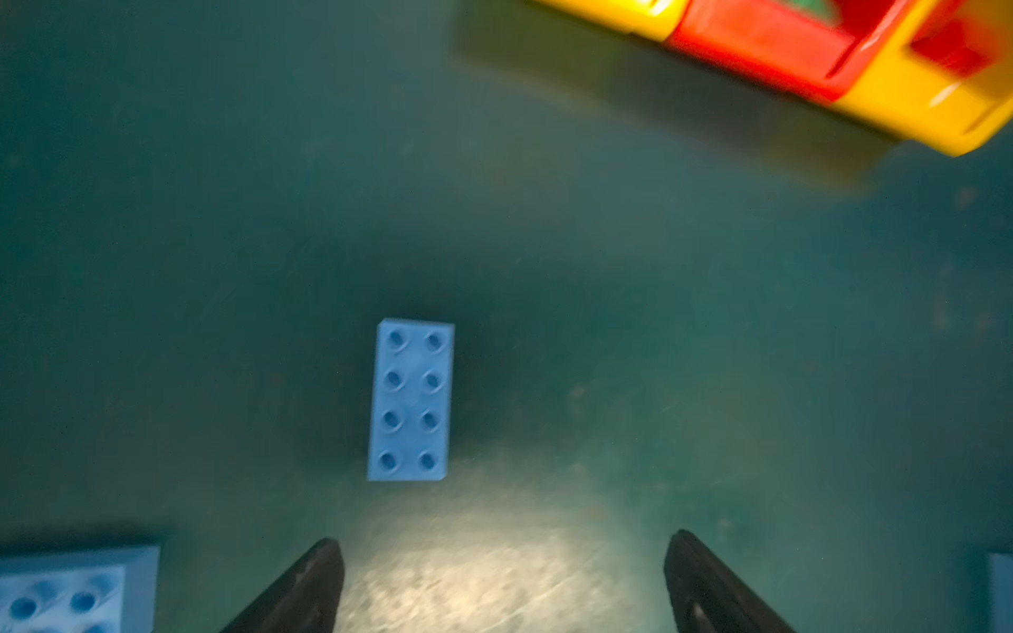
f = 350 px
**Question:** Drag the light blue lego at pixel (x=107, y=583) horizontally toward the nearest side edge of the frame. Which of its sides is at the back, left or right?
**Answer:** right

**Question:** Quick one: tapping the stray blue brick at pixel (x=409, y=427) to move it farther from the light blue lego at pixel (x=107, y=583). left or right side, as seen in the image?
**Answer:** left

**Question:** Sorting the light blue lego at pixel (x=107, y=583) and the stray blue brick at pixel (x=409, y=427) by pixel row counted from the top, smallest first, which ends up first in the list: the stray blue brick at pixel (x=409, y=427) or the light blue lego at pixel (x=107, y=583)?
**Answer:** the stray blue brick

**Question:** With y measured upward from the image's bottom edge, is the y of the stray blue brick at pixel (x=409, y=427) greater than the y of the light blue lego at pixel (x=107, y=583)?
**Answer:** yes

